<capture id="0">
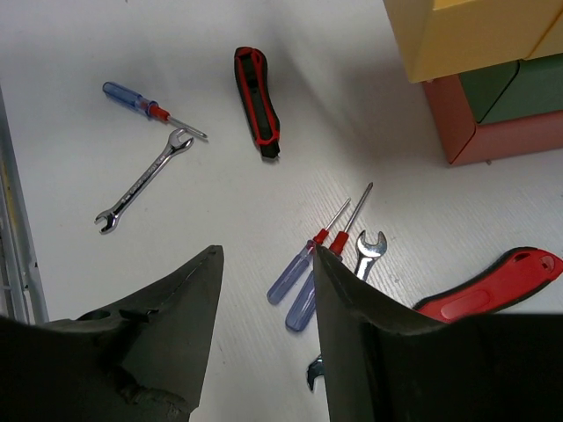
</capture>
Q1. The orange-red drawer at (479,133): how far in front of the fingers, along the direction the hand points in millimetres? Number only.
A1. 157

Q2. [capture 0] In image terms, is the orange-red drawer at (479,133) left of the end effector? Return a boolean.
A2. false

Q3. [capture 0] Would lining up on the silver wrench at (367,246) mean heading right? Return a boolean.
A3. true

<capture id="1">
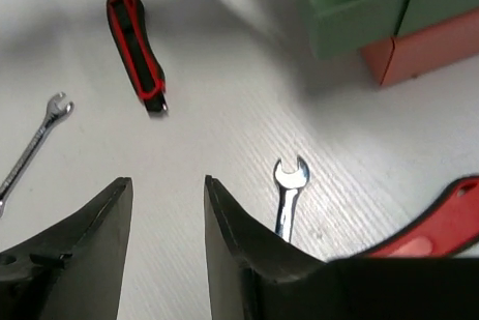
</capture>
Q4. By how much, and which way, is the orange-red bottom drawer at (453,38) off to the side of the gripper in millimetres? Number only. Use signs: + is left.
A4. -201

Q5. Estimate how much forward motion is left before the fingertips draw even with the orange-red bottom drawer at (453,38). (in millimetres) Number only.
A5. 163

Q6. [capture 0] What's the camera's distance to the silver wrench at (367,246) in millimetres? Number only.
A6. 337

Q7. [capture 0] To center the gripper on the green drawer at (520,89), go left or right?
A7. right

